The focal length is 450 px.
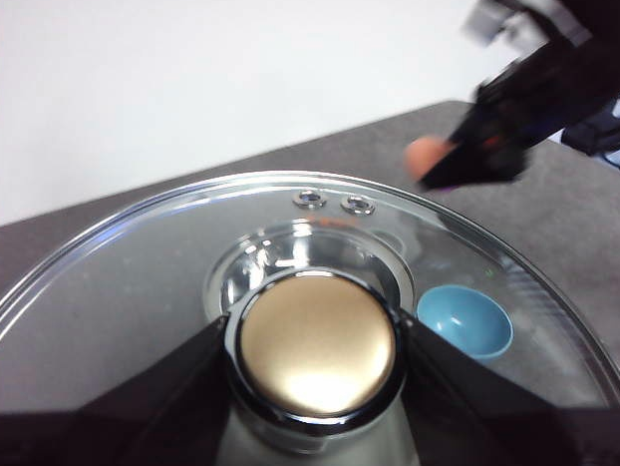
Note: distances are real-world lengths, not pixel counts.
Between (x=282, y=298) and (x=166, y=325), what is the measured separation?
85 millimetres

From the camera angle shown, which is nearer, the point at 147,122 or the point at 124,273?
the point at 124,273

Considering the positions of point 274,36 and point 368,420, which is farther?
point 274,36

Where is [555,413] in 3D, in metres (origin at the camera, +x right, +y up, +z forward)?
(0.030, -0.022, 0.056)

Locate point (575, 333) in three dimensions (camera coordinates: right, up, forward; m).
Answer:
(0.101, -0.038, 0.172)

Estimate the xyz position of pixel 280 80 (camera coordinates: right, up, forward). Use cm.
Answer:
(-6.0, 31.2, 92.8)

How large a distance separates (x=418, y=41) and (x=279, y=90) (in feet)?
1.203

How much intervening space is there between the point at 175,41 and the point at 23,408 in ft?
2.442

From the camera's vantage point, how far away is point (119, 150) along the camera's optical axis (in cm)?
83.5

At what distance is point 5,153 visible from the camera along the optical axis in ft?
2.407

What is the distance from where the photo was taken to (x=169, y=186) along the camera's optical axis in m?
0.899

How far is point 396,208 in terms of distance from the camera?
0.718 feet

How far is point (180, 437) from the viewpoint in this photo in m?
0.087

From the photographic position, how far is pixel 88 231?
19.4cm

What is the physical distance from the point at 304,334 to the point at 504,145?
0.978 ft

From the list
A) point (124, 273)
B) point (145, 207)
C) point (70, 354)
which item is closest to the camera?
point (70, 354)

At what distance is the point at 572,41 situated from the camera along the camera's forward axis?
11.80 inches

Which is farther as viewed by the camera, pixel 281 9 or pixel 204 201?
pixel 281 9

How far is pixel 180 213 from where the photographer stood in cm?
20.9

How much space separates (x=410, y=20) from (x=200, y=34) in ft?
1.586

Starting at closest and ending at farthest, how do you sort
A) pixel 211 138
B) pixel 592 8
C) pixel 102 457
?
pixel 102 457 < pixel 592 8 < pixel 211 138

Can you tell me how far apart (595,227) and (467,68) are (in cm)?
60.3

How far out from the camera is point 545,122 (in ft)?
1.065
